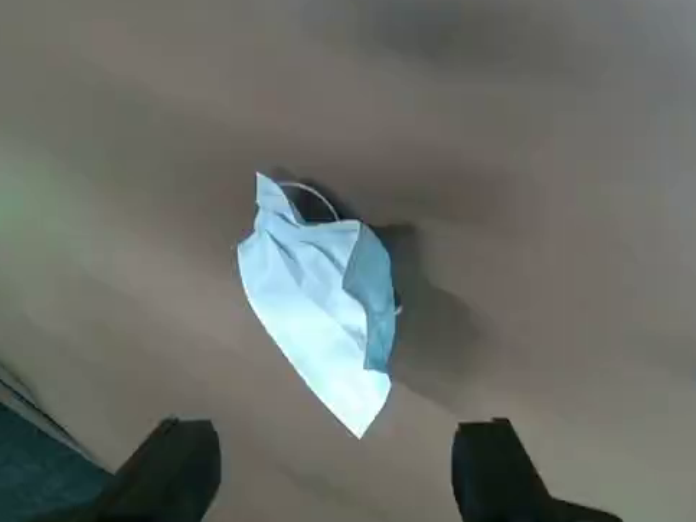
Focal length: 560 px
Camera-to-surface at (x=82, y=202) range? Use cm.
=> around 49.2 centimetres
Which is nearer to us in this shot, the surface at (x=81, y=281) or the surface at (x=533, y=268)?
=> the surface at (x=533, y=268)
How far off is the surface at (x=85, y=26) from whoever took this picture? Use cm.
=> around 39.9 centimetres
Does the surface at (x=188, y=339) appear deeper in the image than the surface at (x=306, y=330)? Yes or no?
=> yes
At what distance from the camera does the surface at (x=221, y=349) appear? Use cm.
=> around 48.7 centimetres
